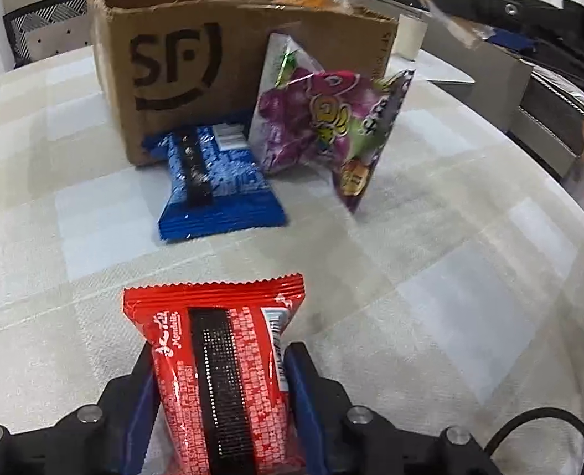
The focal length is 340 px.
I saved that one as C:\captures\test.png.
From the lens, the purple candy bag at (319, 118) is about 25 centimeters away.
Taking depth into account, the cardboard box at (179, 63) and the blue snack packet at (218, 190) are 9 centimeters apart.
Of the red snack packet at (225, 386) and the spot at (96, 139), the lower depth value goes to the red snack packet at (225, 386).
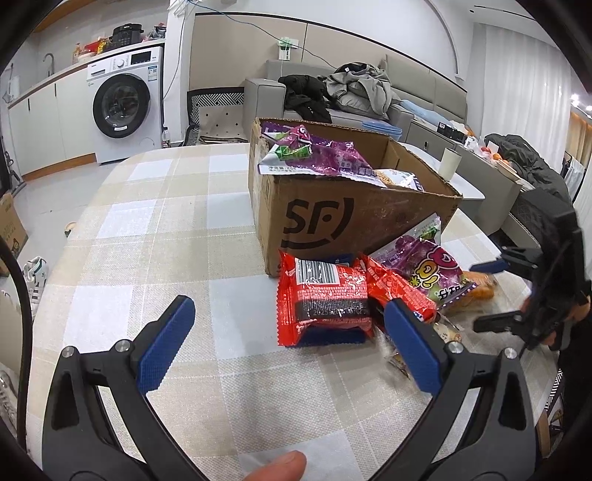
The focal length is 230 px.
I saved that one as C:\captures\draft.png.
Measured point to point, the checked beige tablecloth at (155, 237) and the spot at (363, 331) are 29 centimeters apart.
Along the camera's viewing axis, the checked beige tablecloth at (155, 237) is 29 centimeters out.
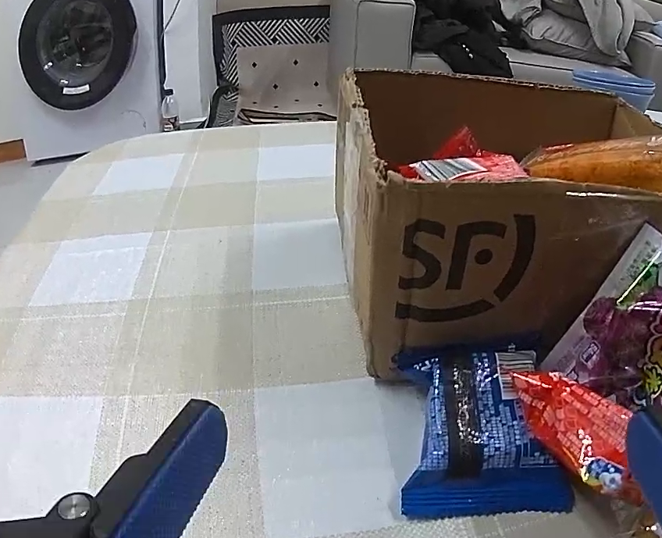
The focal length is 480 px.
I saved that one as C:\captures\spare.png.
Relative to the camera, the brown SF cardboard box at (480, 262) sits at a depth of 22 centimeters.
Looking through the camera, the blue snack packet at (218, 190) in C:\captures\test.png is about 22 centimeters away.
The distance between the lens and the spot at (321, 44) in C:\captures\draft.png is 196 centimeters.
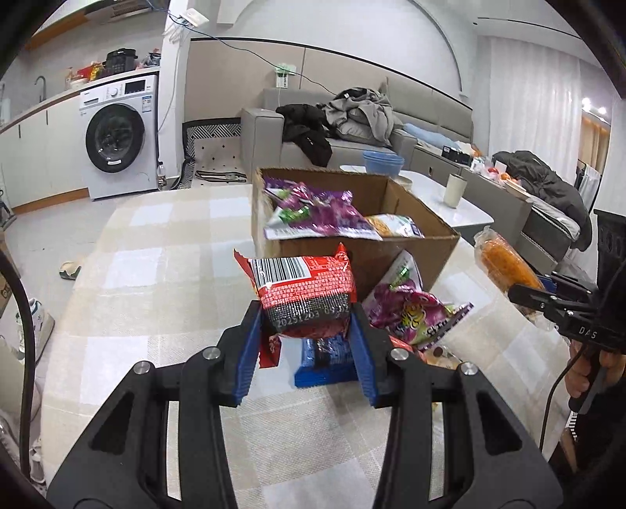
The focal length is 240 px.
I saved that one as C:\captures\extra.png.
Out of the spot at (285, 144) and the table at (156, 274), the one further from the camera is the spot at (285, 144).
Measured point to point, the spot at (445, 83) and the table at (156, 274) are 440 centimeters apart.
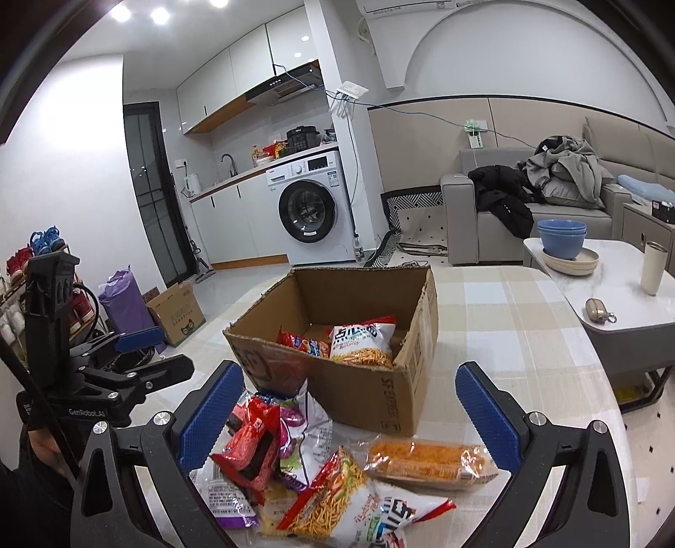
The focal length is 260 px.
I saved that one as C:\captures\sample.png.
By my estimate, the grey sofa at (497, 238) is 143 centimeters from the camera.
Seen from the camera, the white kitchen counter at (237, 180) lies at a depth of 223 centimeters.
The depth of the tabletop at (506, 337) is 33 centimeters.
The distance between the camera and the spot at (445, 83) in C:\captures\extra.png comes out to 276 centimeters.
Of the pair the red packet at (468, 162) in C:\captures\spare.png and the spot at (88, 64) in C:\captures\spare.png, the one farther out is the spot at (88, 64) in C:\captures\spare.png.
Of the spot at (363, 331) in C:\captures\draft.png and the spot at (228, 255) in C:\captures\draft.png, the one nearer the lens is the spot at (363, 331) in C:\captures\draft.png.
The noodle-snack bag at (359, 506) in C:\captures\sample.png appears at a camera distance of 13 centimeters.
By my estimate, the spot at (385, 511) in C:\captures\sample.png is 13 centimeters from the camera.
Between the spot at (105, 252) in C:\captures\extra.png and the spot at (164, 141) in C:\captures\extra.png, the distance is 183 centimeters.
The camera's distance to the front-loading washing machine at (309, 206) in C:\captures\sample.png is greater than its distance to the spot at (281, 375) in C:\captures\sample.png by 189 centimeters.
